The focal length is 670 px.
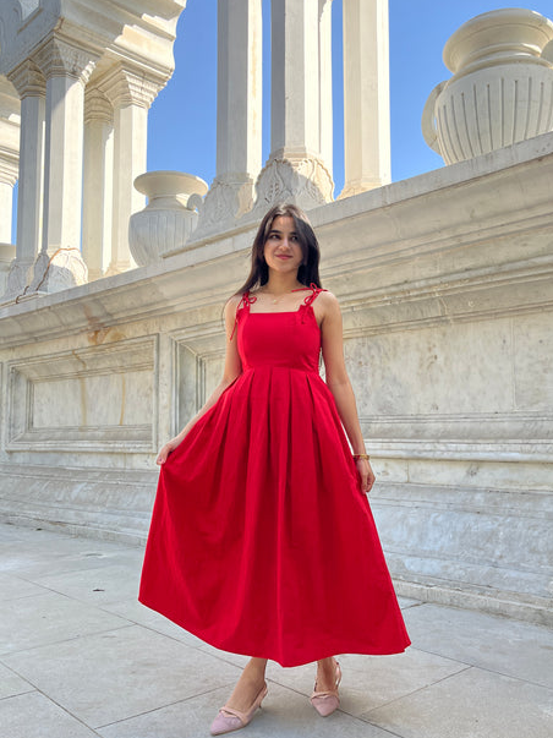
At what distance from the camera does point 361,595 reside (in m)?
2.01

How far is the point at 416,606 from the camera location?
3.13m

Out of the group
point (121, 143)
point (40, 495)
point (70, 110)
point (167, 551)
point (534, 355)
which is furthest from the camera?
point (121, 143)

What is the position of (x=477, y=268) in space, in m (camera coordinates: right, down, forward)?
(1.06, -0.53, 3.53)

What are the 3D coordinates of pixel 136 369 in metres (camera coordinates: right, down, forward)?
(-1.30, 0.00, 6.26)

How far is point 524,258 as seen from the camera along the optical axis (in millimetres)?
3358

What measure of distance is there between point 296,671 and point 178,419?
3373mm

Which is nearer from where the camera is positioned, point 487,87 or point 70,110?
point 487,87

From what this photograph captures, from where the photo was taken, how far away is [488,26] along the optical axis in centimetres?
426

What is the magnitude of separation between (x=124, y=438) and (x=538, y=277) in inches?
162

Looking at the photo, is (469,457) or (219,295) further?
(219,295)

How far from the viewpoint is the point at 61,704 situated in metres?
2.14

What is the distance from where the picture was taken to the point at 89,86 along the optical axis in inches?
431

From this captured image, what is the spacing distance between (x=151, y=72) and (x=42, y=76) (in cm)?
171

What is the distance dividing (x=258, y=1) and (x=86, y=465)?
483 centimetres

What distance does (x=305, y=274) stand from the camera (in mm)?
2391

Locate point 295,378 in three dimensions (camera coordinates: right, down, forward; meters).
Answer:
(0.06, 0.03, 2.22)

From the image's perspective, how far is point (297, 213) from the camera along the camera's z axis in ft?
7.71

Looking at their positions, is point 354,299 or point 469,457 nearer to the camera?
point 469,457

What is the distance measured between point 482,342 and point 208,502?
6.67 ft

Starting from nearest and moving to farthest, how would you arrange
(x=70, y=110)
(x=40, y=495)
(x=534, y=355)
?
(x=534, y=355)
(x=40, y=495)
(x=70, y=110)

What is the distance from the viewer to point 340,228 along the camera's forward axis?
395cm

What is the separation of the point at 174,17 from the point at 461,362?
792 cm
